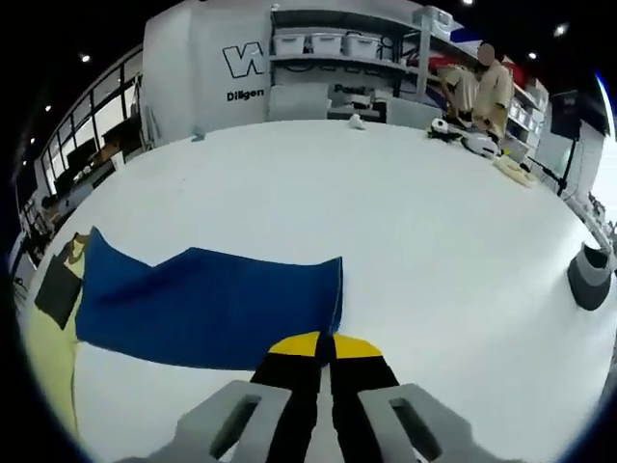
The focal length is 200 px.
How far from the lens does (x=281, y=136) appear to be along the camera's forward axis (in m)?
0.57

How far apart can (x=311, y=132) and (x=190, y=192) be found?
464 mm

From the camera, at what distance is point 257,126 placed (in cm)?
72.9

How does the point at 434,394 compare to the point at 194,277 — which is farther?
the point at 194,277

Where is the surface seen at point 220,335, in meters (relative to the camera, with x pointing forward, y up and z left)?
(0.134, -0.075, 0.075)

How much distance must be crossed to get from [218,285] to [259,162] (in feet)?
1.03

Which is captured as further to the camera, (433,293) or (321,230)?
(321,230)

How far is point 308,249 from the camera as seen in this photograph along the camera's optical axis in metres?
0.21

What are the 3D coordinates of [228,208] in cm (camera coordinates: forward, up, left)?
(26.7, 4.3, 12.4)

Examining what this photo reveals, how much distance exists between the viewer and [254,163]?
396mm

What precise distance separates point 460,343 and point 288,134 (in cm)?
67.1

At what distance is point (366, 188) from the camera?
318 millimetres

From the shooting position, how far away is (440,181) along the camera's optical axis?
1.214 feet

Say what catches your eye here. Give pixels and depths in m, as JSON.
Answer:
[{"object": "blue sleeve", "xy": [212, 304], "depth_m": 0.149}]

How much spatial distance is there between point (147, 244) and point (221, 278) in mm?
150

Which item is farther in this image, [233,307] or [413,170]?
[413,170]

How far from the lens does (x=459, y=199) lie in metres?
0.32

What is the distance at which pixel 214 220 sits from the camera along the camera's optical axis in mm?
246
